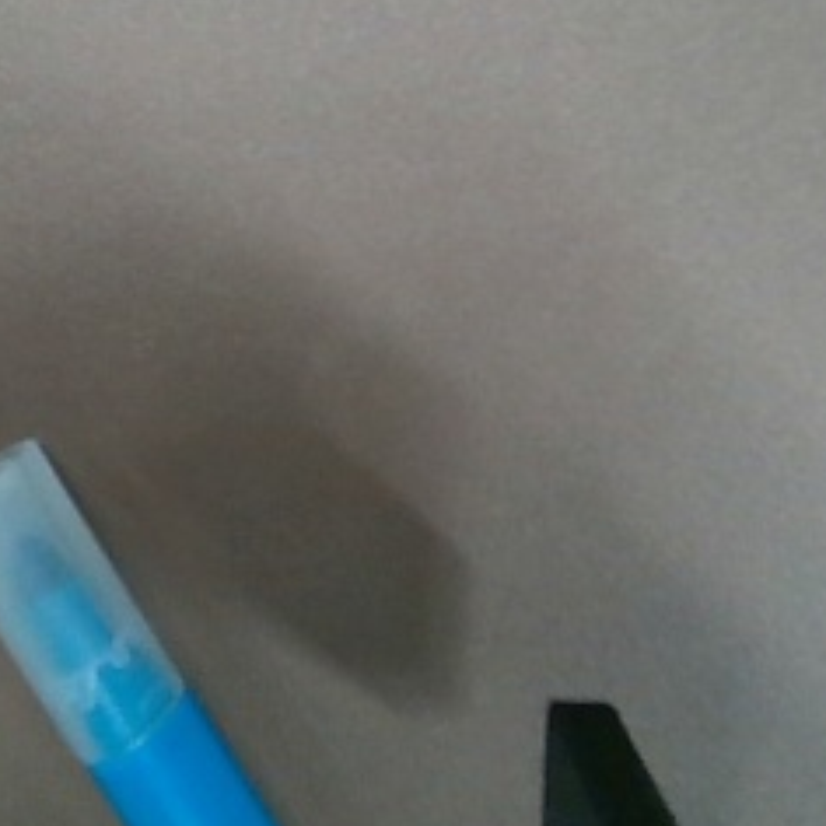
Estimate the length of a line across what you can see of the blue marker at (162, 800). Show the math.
Physical size ~ 1.5 cm
Edge pixels: (123, 825), (233, 756)
Size in the image = sqrt((233 - 123)**2 + (825 - 756)**2) = 130 px
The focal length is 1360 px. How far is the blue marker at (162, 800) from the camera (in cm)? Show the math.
Depth = focal length * physical size / size in the image = 1360 * 1.5 / 130 = 15.7 cm
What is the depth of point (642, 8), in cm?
15.4
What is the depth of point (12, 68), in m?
0.155
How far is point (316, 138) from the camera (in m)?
0.157
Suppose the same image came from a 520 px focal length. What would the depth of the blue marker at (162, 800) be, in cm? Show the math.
Depth = focal length * physical size / size in the image = 520 * 1.5 / 130 = 6.0 cm
